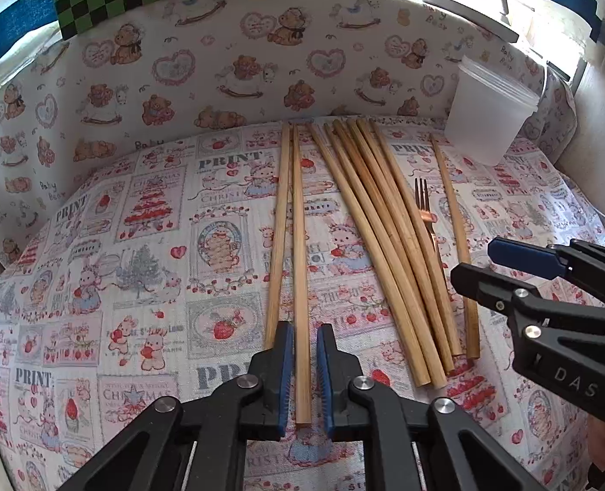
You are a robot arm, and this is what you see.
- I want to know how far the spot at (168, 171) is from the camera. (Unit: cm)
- It's about 20.2 cm away.
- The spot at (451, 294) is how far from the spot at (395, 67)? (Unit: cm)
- About 22.4 cm.
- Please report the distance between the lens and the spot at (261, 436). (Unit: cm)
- Maybe 5.9 cm.
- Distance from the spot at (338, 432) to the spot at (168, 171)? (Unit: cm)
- approx 22.1 cm
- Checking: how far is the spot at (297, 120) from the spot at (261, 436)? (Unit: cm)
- 25.8 cm
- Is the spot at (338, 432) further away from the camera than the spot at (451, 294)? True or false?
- false
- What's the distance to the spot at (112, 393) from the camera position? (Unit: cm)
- Maybe 10.0 cm.
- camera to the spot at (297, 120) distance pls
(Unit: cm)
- It's about 24.6 cm away.
